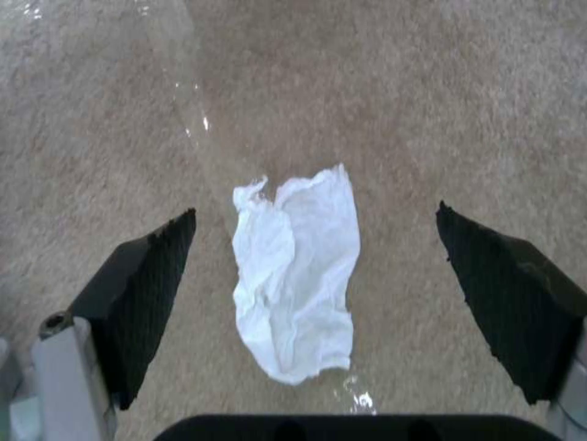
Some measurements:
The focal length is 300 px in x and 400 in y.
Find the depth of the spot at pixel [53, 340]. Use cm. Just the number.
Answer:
6.4
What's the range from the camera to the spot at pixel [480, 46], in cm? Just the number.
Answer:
23.3
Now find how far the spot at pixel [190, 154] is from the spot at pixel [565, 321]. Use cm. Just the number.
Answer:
23.7
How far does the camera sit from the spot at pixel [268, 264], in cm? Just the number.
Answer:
20.0
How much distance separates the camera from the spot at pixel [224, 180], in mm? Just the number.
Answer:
235
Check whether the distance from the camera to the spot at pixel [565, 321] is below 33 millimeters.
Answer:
no
